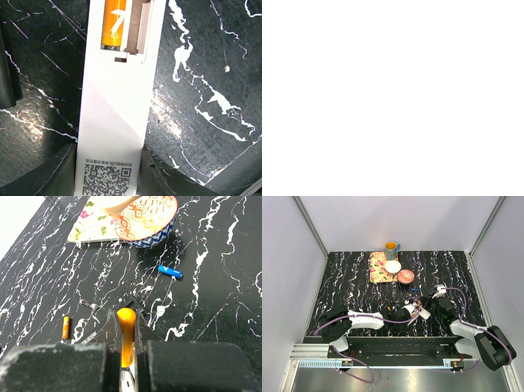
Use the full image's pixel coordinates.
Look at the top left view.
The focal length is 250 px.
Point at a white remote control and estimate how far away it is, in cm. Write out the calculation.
Location: (116, 121)
Edge pixels: (82, 84), (151, 90)
Size in the image = √((151 − 82)² + (90 − 84)²) = 69 px
Real size ≈ 3.5 cm
Distance from the camera = focal length × real size ÷ size in the image = 250 × 3.5 ÷ 69 = 12.7 cm
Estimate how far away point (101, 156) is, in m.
0.132
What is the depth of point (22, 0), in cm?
13.0
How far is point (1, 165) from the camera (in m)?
0.150
